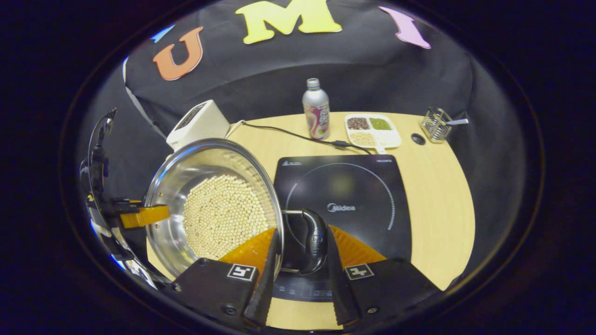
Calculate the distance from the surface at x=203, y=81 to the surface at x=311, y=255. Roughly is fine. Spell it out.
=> Seventy-two centimetres.
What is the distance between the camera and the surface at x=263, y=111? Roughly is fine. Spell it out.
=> Fifty-nine centimetres.
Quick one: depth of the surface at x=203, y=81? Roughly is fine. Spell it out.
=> Forty-two centimetres.
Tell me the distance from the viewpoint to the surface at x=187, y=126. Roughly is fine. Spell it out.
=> Thirty-four centimetres.
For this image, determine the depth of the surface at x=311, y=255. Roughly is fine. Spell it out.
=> Twelve centimetres.
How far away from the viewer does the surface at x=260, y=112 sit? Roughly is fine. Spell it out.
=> Fifty-nine centimetres.
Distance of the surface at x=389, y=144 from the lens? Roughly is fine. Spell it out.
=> Thirty-six centimetres.
